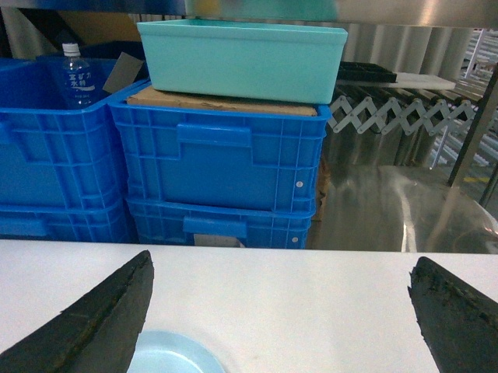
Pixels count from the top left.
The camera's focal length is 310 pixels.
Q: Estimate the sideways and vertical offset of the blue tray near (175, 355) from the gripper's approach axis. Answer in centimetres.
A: It's 9.5 cm to the left and 25.1 cm down in the gripper's frame.
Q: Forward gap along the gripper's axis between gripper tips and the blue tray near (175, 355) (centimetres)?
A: Around 12.4 cm to go.
